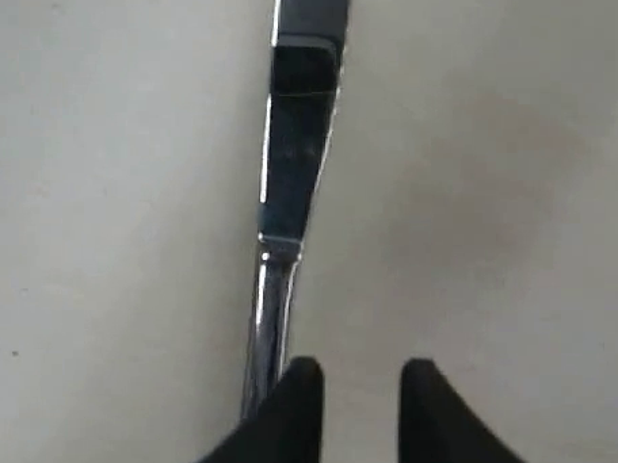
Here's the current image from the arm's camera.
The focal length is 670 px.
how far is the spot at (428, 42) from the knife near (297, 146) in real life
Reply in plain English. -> Best guess: 4.0 cm.
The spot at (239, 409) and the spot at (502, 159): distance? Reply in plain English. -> Best guess: 9.6 cm.
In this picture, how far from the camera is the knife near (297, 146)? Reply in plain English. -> I'd estimate 16.2 cm.
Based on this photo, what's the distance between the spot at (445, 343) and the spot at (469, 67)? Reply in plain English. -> About 7.2 cm, straight-line.
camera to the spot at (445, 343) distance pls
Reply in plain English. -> The depth is 17.7 cm.
